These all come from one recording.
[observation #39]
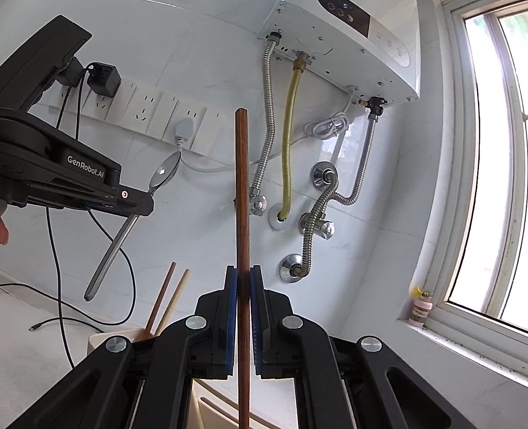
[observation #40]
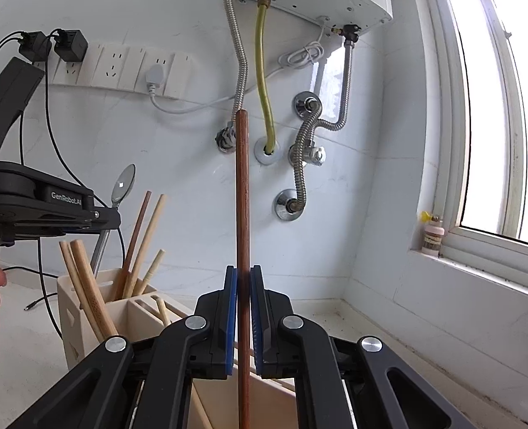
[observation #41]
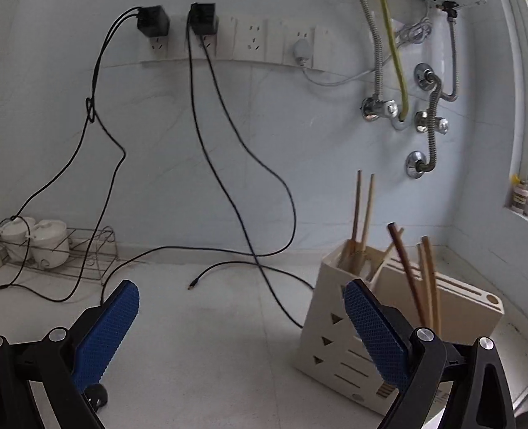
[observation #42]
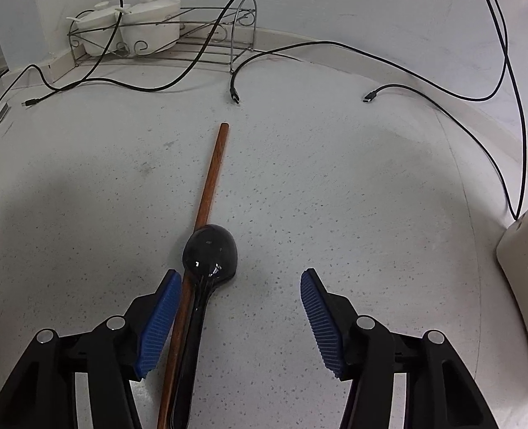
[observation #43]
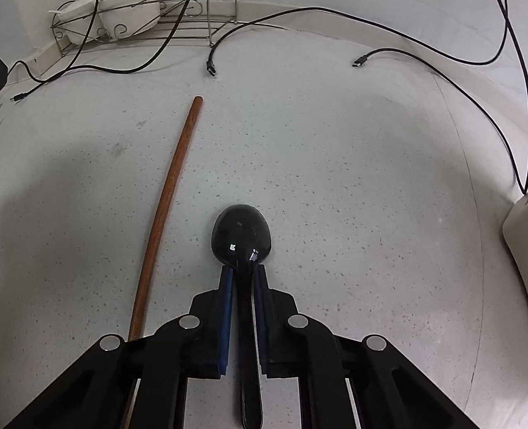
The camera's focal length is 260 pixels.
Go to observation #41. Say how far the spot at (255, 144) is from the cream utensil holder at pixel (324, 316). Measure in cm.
Just about 32.0 cm.
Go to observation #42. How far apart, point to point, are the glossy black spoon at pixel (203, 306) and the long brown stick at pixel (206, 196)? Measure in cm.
Roughly 7.7 cm in a straight line.
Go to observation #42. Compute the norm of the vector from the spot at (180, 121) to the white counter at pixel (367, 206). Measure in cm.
Approximately 18.3 cm.
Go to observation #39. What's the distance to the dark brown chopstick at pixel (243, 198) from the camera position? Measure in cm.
13.2 cm, roughly.
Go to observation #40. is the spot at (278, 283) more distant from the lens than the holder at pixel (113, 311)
Yes
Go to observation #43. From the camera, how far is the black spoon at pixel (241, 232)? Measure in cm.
13.0 cm from the camera.
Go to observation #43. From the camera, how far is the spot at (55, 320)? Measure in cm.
Roughly 11.1 cm from the viewpoint.
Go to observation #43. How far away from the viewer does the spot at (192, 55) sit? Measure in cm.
The depth is 24.5 cm.
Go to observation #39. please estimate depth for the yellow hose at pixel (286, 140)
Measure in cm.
About 45.2 cm from the camera.
